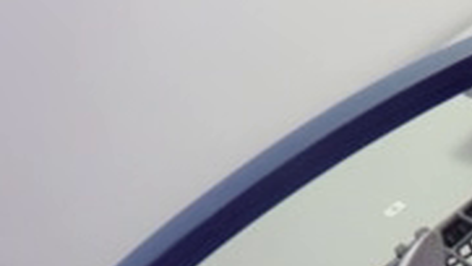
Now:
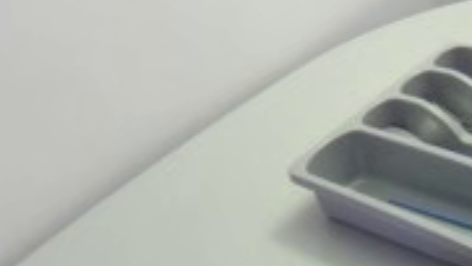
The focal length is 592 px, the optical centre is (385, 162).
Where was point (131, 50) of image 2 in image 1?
[312, 7]
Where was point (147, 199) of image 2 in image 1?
hidden
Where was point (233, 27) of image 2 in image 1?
out of view
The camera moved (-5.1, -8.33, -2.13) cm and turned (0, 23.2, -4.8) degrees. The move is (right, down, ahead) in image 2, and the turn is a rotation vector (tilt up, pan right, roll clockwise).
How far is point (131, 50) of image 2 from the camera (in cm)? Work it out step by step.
In image 1: (312, 7)
Lens distortion: too large to triangulate
Depth by eye ≈ 67.7 cm
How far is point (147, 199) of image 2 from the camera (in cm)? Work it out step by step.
In image 1: hidden, so can't triangulate
Depth by eye ≈ 65.8 cm
